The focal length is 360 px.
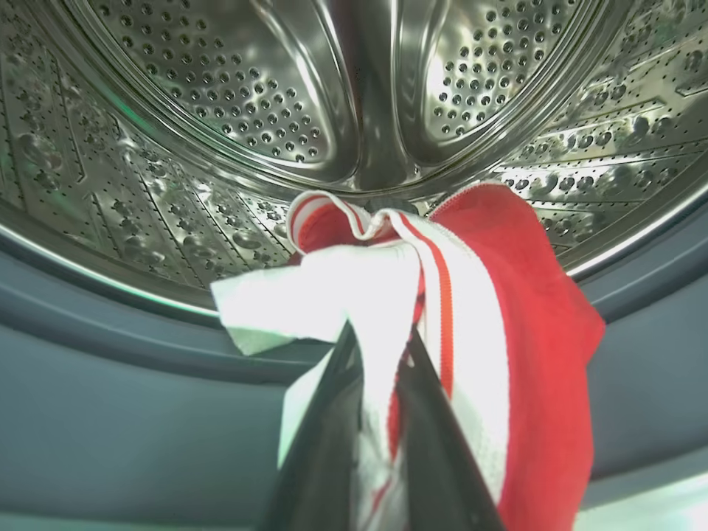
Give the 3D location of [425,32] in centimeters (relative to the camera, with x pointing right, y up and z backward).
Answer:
(7.0, 22.3, -34.5)

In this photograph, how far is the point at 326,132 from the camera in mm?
410

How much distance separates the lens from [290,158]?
1.361 feet

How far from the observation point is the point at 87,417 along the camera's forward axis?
0.132m

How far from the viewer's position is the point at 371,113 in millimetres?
398

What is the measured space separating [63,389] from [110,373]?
0.050 feet

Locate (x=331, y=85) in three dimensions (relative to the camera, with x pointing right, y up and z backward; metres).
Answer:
(-0.022, 0.186, -0.385)

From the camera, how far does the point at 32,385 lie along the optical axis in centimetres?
13.1

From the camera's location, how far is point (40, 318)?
0.148m

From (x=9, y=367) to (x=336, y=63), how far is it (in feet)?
1.155

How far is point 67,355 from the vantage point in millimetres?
143

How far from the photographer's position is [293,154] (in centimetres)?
41.6

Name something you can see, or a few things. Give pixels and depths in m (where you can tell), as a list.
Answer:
- grey-blue rubber seal (66, 383): 0.137 m
- red jersey (530, 295)
- steel drum (214, 95)
